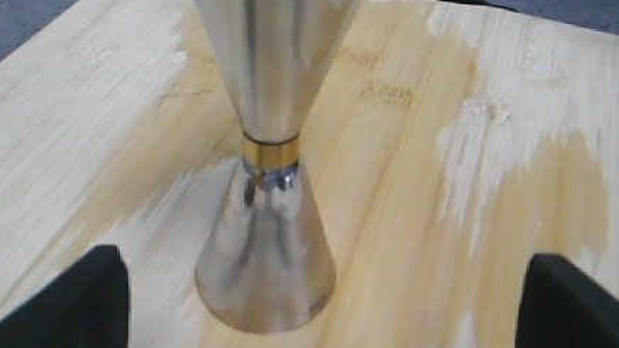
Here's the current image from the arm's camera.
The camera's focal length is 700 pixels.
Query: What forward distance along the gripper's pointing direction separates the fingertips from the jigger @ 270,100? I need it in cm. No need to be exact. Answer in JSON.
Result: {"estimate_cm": 5}
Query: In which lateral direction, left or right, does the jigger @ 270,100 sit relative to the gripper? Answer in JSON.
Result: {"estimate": "left"}
